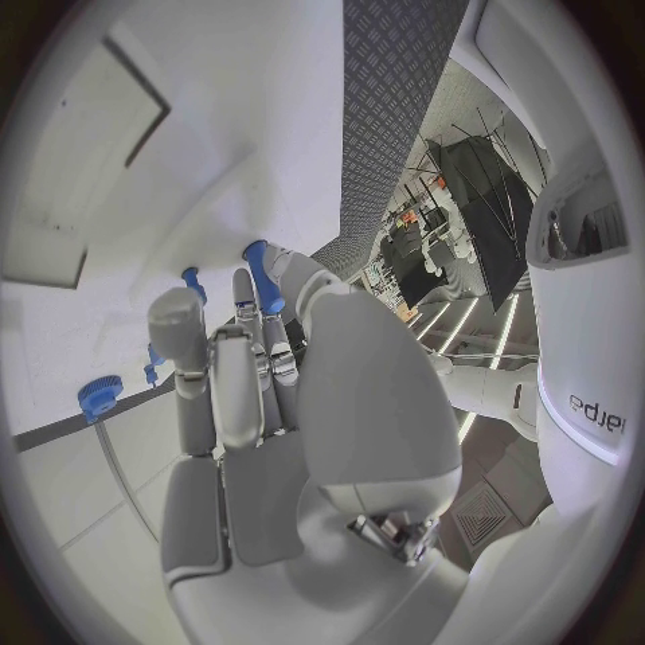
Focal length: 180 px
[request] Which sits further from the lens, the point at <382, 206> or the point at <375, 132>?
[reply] The point at <382, 206>, it's more distant.
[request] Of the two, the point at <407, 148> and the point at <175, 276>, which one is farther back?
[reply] The point at <407, 148> is deeper.
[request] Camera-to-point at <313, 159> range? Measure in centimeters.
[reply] Its depth is about 8.6 cm.
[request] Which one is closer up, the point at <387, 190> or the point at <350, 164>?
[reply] The point at <350, 164> is the nearer one.
